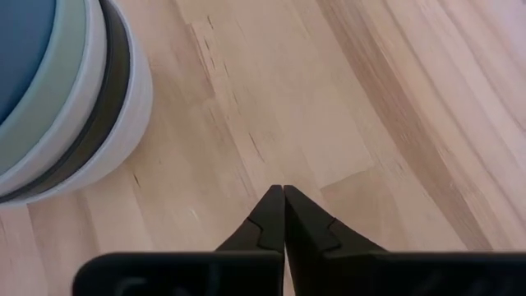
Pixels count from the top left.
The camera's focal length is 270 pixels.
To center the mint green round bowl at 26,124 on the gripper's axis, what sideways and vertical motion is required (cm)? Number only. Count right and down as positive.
[-10.4, -2.9]
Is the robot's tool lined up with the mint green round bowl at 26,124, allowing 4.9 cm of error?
No.
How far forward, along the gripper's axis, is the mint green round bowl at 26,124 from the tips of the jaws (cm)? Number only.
0.6
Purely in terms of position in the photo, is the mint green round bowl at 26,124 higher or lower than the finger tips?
Higher.
